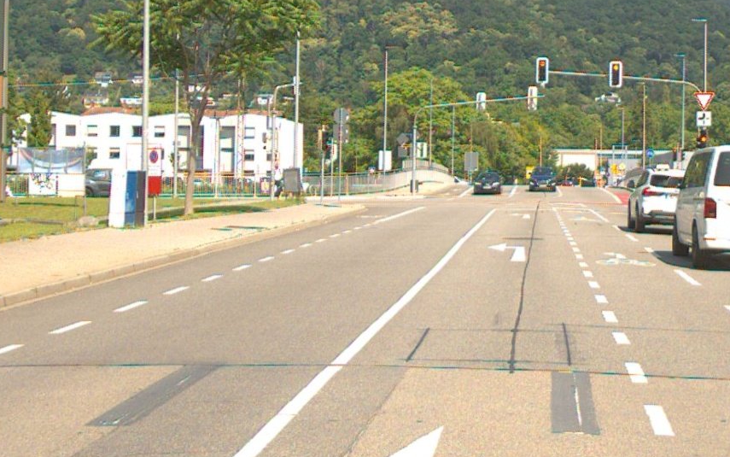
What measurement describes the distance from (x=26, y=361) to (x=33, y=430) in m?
3.07

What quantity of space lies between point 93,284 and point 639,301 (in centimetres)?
747

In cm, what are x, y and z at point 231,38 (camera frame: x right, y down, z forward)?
(-370, -506, 3836)

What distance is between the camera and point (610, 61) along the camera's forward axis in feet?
191

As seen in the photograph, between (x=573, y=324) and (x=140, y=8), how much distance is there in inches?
1043

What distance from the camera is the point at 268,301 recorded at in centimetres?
1599

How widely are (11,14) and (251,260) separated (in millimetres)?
9975

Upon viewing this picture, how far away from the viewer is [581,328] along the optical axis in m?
13.1

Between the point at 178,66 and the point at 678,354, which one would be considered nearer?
the point at 678,354

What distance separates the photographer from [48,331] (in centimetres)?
1345

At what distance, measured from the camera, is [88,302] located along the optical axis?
16.3 metres

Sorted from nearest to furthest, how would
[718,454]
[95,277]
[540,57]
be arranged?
[718,454] → [95,277] → [540,57]

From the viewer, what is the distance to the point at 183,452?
7568 mm

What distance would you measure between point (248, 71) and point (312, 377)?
29218 mm

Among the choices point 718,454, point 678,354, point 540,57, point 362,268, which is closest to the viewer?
point 718,454

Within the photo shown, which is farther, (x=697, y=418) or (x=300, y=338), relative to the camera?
(x=300, y=338)

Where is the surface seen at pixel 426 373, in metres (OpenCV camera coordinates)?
(0.46, 1.02, 10.17)

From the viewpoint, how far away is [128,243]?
24785 millimetres

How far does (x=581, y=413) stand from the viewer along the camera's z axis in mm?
8749

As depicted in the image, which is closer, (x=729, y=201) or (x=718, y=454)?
(x=718, y=454)

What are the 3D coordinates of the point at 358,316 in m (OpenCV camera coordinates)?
(-0.07, 0.86, 14.31)

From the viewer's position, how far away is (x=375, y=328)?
1311 centimetres

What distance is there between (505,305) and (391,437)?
25.0 ft
